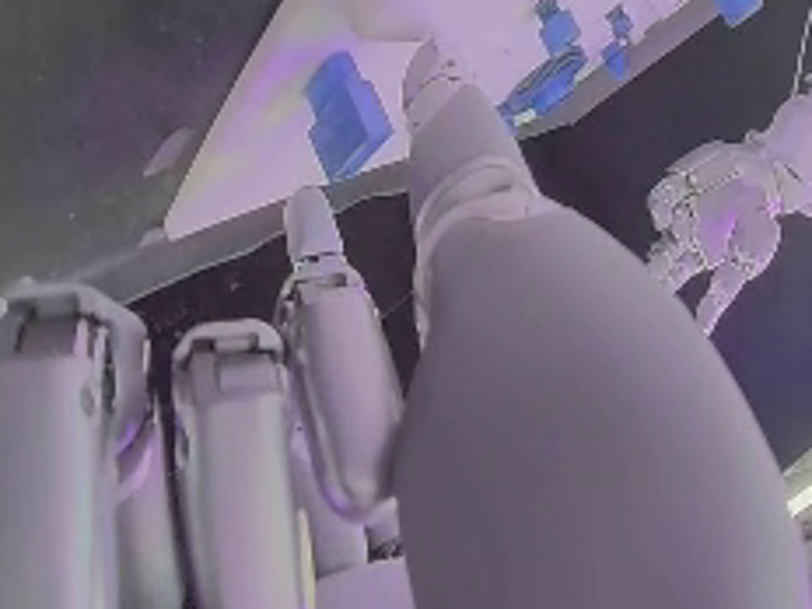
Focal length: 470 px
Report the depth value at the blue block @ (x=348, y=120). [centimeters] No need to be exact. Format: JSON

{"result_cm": 13}

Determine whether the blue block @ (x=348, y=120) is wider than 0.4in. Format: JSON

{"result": true}

